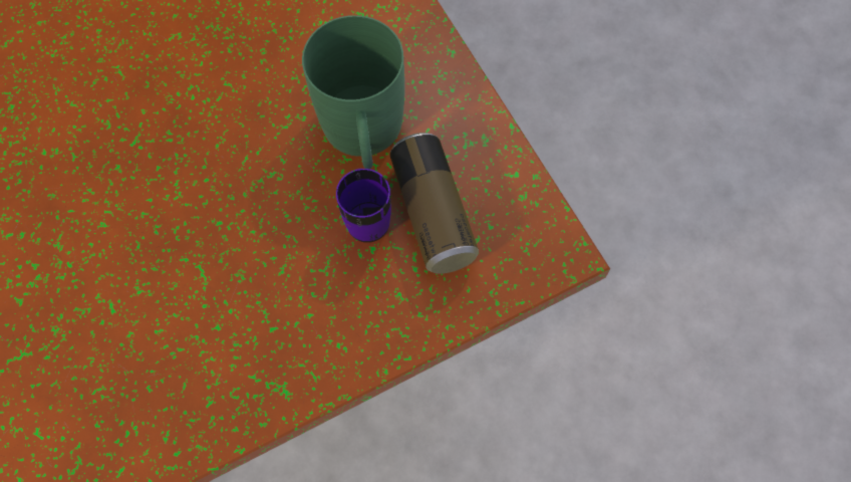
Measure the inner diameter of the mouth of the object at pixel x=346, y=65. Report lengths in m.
about 0.092 m

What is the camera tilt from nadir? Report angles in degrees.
about 22 deg

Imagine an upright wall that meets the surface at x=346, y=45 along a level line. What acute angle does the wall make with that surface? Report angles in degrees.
about 1 deg

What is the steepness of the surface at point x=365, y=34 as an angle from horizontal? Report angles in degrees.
about 89 deg

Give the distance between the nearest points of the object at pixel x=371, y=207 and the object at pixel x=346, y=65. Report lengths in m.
about 0.011 m

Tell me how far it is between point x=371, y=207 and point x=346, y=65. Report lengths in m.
about 0.151 m

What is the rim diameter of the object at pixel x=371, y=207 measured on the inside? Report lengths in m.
about 0.048 m

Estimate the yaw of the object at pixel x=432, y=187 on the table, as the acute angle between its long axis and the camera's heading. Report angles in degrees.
about 16 deg

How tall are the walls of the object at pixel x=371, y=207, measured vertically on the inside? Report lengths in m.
about 0.068 m

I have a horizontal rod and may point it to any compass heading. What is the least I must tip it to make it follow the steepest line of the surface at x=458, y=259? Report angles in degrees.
about 90 deg

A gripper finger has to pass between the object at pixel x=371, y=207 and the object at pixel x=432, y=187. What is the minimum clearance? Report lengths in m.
about 0.015 m

